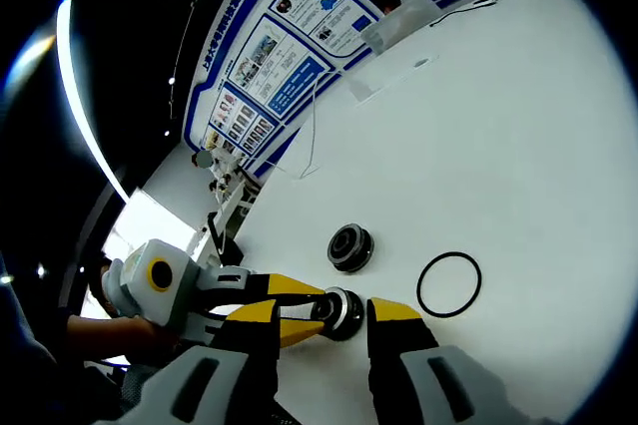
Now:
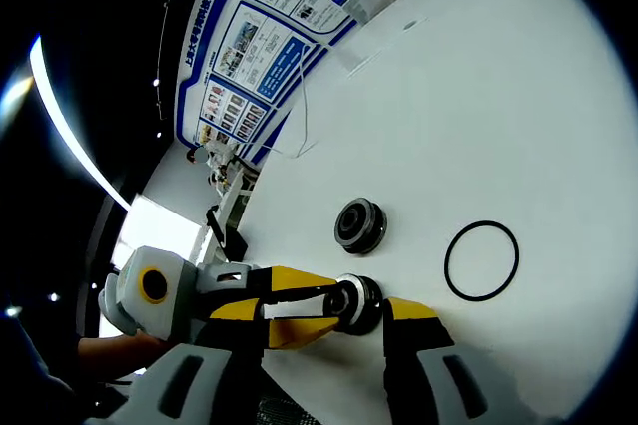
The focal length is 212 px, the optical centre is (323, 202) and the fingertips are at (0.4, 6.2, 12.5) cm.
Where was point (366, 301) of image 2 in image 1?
[348, 311]
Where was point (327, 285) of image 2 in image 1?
[317, 294]
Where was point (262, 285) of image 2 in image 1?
[259, 288]
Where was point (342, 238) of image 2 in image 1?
[333, 257]
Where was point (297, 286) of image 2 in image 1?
[290, 292]
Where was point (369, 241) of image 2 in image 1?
[356, 262]
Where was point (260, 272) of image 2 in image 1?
[258, 277]
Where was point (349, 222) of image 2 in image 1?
[341, 244]
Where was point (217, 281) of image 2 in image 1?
[217, 281]
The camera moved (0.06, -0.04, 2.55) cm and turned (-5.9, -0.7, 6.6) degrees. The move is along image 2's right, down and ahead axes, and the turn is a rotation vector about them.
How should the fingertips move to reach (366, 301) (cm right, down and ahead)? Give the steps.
In image 1: (348, 311)
Lens distortion: too large to triangulate
Estimated depth ≈ 11.8 cm
Right of the camera ≈ 2.6 cm
Down from the camera ≈ 6.1 cm
Offset = (right, down, depth) - fingertips = (2.6, 6.1, 11.8) - (0.4, 6.2, 12.5) = (2.2, -0.1, -0.7) cm
Between the fingers? maybe
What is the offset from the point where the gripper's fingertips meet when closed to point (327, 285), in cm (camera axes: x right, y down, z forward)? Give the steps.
In image 1: (317, 294)
Lens distortion: too large to triangulate
Estimated depth ≈ 13.6 cm
Right of the camera ≈ 0.3 cm
Down from the camera ≈ 5.7 cm
Offset = (right, down, depth) - fingertips = (0.3, 5.7, 13.6) - (0.4, 6.2, 12.5) = (-0.1, -0.5, 1.1) cm
Between the fingers? maybe
